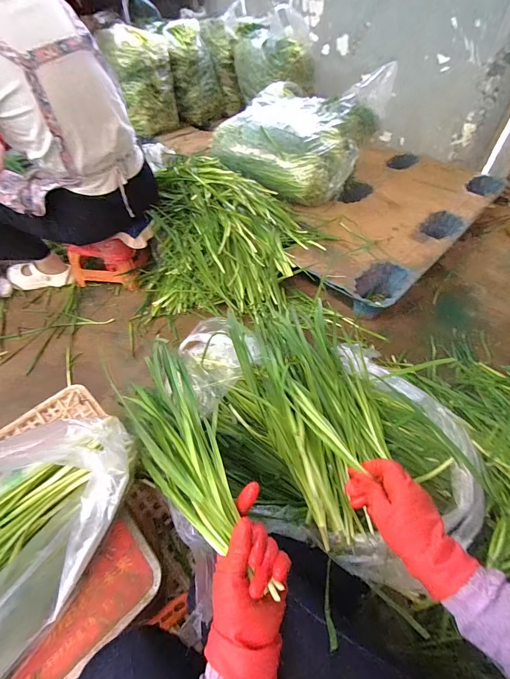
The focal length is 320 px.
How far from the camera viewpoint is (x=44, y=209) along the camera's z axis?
34.70 inches

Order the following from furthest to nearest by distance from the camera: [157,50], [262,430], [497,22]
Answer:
1. [157,50]
2. [497,22]
3. [262,430]

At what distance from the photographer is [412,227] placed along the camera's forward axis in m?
1.16

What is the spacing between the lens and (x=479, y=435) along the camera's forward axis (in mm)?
613

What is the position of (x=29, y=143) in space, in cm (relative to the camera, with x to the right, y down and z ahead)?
(-54.5, -47.3, 76.5)

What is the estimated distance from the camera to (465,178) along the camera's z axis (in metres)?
1.32

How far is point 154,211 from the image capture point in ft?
3.41

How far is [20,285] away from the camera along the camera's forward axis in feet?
3.79

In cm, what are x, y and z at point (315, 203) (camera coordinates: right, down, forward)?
(23.0, -52.3, 121.3)

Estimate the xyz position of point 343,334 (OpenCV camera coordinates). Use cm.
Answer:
(28.4, -1.6, 101.3)

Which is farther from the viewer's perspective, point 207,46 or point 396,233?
point 207,46

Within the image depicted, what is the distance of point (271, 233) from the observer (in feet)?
3.48

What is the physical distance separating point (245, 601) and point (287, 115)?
1434mm

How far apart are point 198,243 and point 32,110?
49.6 centimetres

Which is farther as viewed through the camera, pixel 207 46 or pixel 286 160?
pixel 207 46

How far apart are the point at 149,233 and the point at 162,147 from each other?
711 mm

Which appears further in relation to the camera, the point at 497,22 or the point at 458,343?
the point at 497,22

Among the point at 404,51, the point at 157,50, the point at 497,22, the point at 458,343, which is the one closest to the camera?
the point at 458,343

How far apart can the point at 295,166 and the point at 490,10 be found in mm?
848

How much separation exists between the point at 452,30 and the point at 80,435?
179.5 cm

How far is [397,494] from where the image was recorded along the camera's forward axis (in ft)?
1.16

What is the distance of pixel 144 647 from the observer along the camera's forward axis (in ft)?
1.11

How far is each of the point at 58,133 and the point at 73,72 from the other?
0.14 metres
